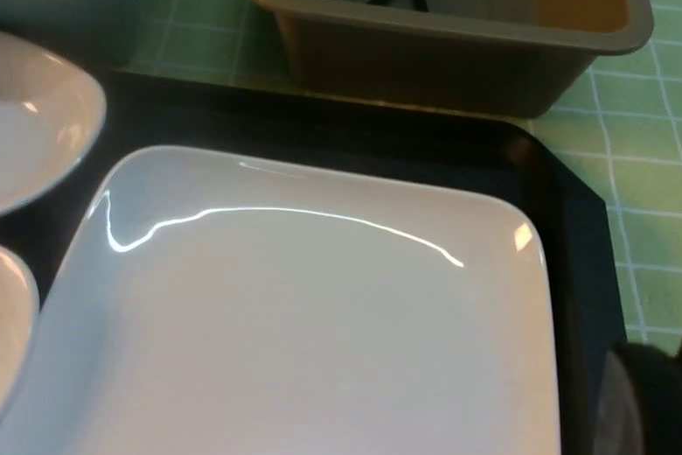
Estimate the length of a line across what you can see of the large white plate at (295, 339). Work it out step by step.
Real span ≈ 24.7 cm
Edge pixels: (41, 320), (551, 320)
Span in the image = 551 − 41 = 510 px
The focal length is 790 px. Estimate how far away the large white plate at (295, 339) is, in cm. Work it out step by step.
Depth = focal length × real span ÷ span in the image = 790 × 24.7 ÷ 510 = 38.3 cm
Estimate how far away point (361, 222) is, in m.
0.435
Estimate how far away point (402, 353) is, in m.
0.390
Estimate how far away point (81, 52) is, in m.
0.479
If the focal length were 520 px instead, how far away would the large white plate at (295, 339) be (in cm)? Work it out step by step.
Depth = focal length × real span ÷ span in the image = 520 × 24.7 ÷ 510 = 25.2 cm
